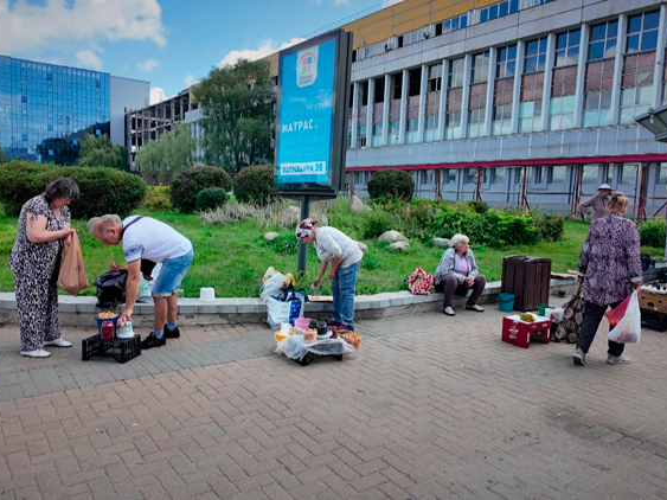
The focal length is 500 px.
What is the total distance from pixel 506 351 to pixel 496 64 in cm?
3379

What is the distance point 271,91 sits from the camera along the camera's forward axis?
155 ft

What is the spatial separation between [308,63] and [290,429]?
583cm

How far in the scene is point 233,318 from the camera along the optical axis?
6.71 meters

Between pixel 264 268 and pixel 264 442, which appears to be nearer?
pixel 264 442

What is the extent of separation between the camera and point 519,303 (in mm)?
8144

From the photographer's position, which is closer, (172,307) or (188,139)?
(172,307)

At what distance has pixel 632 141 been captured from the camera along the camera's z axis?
2730cm

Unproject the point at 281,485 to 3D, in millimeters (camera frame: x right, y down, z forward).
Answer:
(-316, 1422, 3042)

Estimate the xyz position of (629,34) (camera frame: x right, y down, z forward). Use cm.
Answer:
(1667, -1211, 2841)

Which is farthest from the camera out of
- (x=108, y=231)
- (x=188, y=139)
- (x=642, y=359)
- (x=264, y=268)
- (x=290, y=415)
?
(x=188, y=139)

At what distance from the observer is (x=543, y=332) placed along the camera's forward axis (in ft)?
20.9

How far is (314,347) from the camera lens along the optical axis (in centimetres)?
532

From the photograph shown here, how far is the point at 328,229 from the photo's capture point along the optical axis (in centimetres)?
626

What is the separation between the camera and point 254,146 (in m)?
46.4

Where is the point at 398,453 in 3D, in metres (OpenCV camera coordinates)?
(0.45, 1.40, 3.48)

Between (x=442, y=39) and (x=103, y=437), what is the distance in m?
40.2

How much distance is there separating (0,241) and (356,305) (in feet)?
23.5

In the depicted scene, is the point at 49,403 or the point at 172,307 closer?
the point at 49,403

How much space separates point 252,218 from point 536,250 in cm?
810

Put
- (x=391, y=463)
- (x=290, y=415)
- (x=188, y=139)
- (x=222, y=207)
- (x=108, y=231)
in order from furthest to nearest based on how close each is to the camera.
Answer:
(x=188, y=139) → (x=222, y=207) → (x=108, y=231) → (x=290, y=415) → (x=391, y=463)

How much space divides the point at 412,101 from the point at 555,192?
15.8 meters

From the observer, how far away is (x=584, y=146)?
1154 inches
